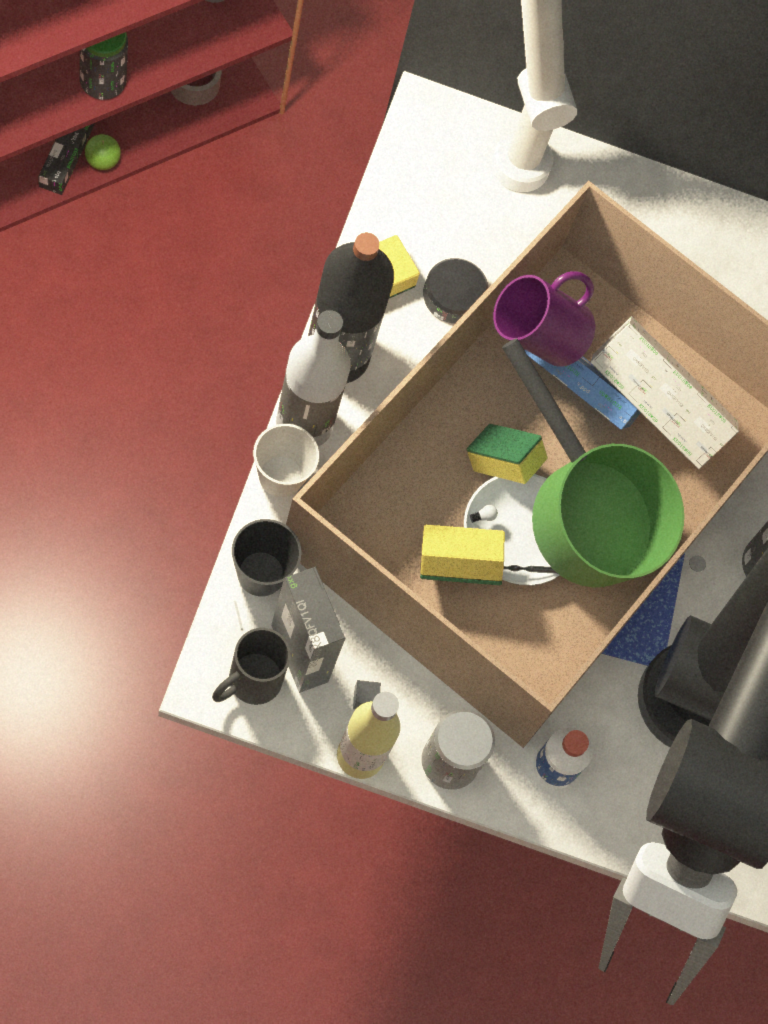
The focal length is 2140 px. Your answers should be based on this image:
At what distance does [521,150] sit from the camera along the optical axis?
2.896 metres

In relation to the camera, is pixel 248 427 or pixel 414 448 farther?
pixel 248 427

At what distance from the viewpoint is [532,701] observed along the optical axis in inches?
99.83

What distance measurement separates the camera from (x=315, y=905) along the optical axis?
342.7 centimetres

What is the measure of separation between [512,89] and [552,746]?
0.948 m

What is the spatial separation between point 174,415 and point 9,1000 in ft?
3.357

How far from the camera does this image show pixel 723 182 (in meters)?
3.004

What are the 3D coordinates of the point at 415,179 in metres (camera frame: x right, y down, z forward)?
(0.043, -0.458, 2.947)

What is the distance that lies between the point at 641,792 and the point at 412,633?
35.3cm

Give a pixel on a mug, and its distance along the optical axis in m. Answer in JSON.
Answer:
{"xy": [546, 318], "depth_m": 2.647}

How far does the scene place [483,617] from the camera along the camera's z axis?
2.728 m

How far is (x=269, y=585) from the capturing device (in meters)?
2.626

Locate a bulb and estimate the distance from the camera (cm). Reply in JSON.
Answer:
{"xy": [485, 514], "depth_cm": 273.8}

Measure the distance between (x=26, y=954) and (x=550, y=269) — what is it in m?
1.354

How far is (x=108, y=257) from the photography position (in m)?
3.788

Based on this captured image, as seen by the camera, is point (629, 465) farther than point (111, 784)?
No

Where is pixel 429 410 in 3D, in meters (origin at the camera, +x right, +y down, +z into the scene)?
(0.060, -0.134, 2.822)

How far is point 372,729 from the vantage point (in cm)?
247.7
